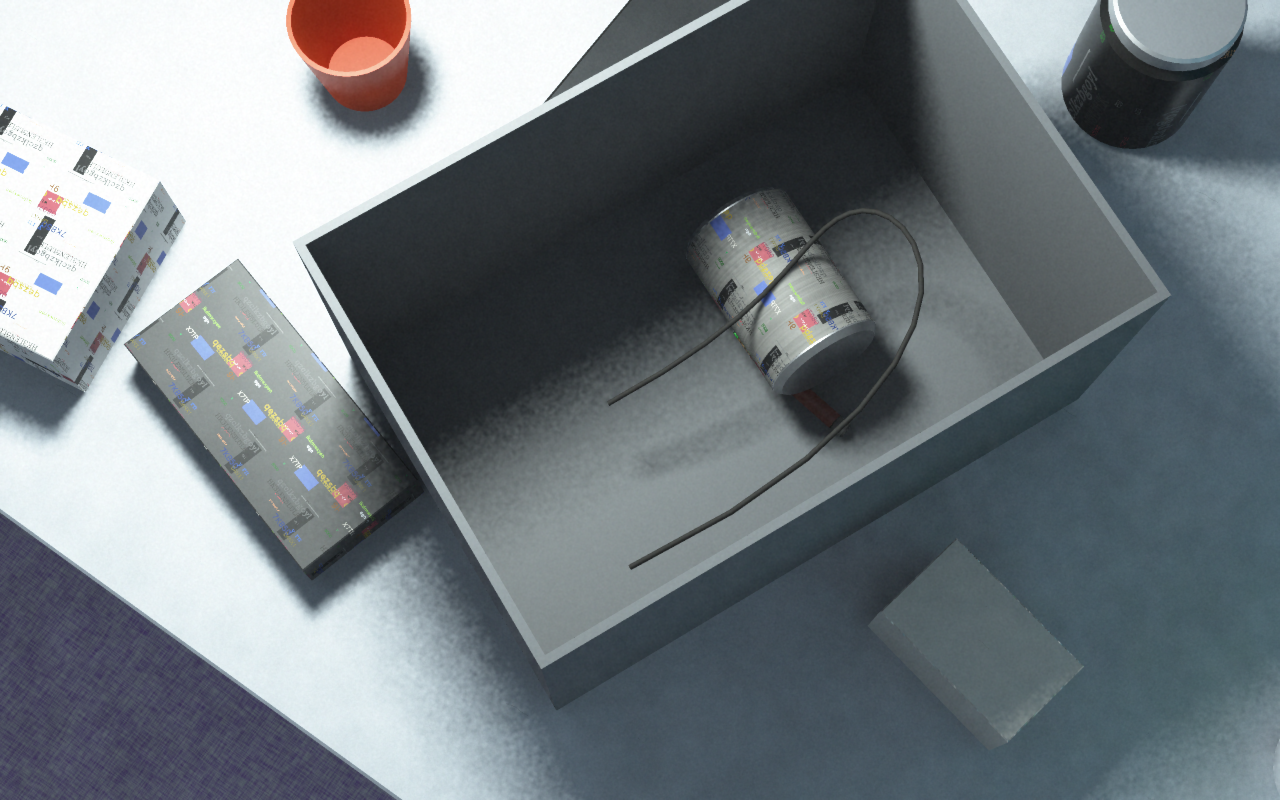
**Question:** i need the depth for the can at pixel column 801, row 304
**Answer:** I'd say 1.17 m.

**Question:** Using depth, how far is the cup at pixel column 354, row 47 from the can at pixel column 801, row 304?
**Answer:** It's about 0.35 m.

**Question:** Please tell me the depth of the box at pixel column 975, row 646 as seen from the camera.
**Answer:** About 1.14 m from the camera.

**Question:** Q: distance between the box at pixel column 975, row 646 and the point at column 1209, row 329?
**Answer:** ~0.28 m

